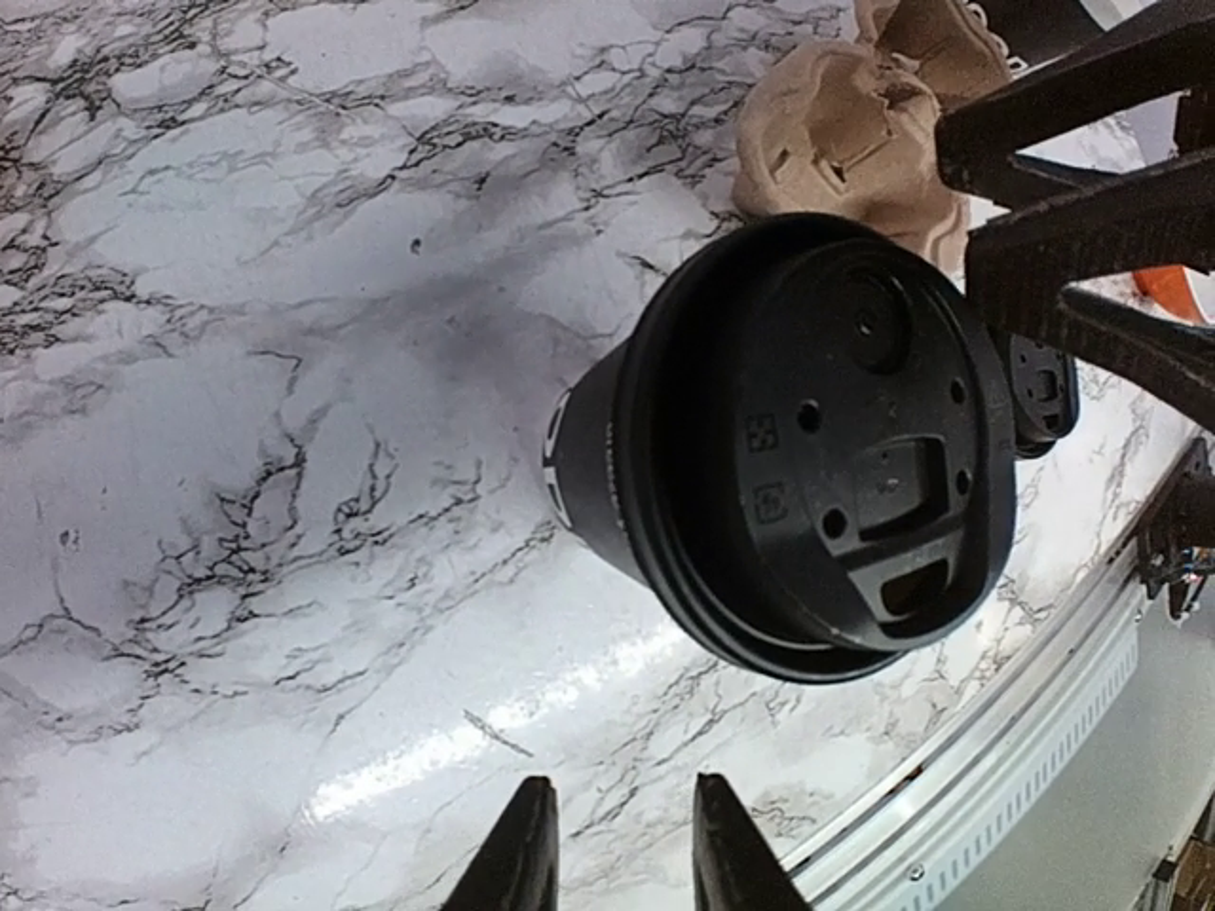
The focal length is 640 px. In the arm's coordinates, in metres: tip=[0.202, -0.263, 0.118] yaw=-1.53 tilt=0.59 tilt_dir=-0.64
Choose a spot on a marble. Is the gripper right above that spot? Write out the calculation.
Marble: at (323, 245)
Going straight down, the gripper lands at: (489, 643)
Offset right in the image ≈ -0.053 m
Offset up in the image ≈ 0.125 m
Image right, in the arm's axes = (cos(yaw), sin(yaw)) = (cos(-1.53), sin(-1.53)) = (0.041, -0.999)
Image up, in the arm's axes = (-sin(yaw), cos(yaw)) = (0.999, 0.041)
Move = offset right * image right + offset up * image up = -0.053 * (0.041, -0.999) + 0.125 * (0.999, 0.041) = (0.123, 0.058) m
Goal = tip + move = (0.202, -0.263) + (0.123, 0.058) = (0.325, -0.205) m
Distance to move = sqrt(0.123^2 + 0.058^2) = 0.136 m
Lined up (within 0.02 m)? 0.136 >= 0.02, so no
